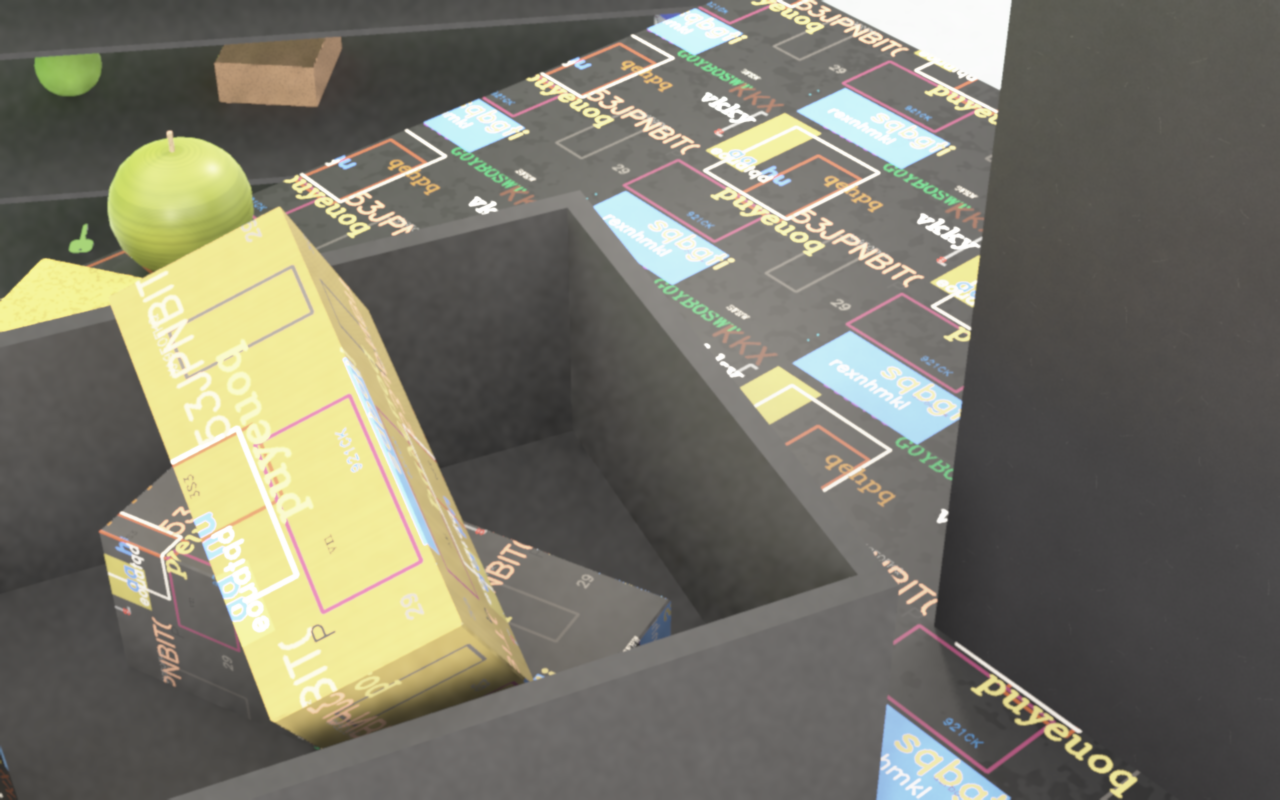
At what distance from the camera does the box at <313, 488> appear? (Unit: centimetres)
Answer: 65.6 centimetres
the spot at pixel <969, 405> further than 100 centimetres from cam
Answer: no
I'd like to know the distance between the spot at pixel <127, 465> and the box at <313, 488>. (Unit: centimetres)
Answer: 20.9 centimetres
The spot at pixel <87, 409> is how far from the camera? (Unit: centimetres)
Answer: 81.5 centimetres
